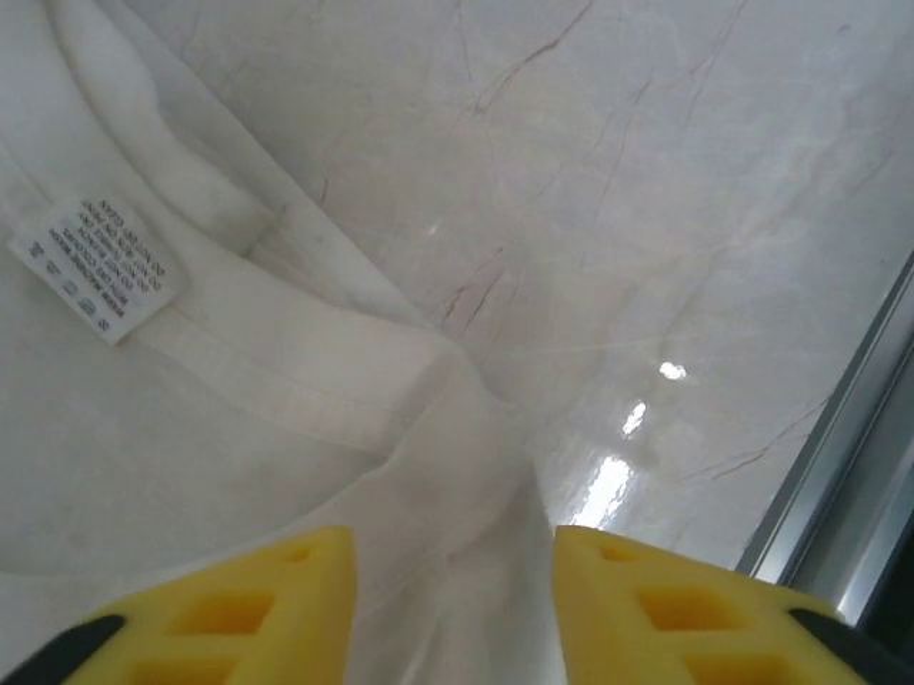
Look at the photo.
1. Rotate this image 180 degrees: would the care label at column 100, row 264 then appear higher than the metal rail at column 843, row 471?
no
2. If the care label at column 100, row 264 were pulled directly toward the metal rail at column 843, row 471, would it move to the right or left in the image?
right
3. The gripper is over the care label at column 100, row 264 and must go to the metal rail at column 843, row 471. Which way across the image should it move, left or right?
right
